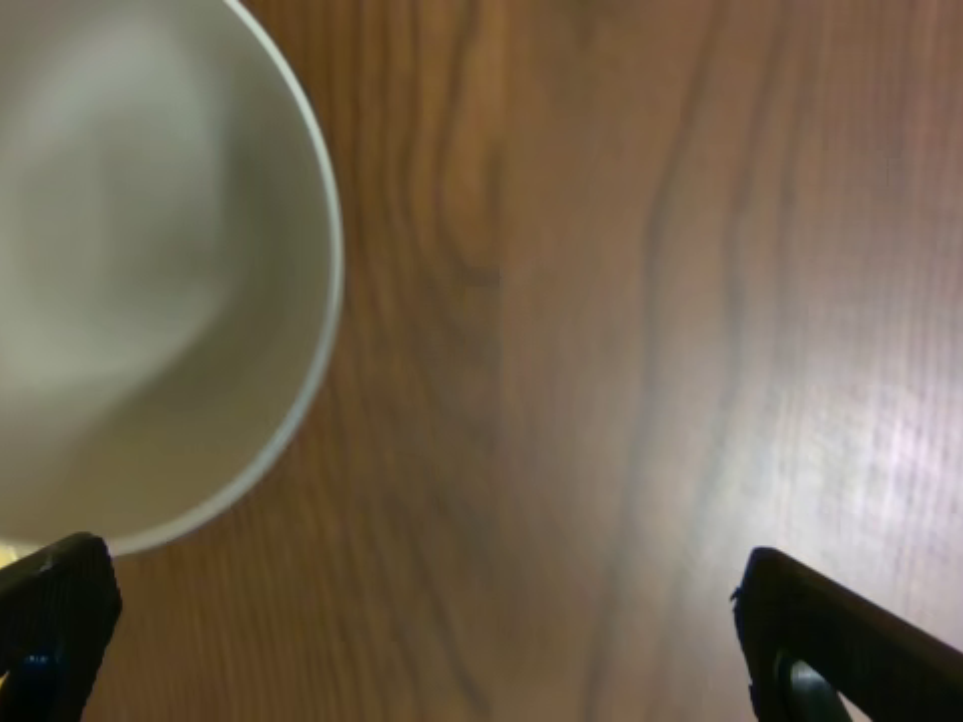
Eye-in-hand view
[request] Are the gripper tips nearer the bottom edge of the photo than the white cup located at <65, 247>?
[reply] yes
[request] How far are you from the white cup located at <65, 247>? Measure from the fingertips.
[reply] 20.2cm
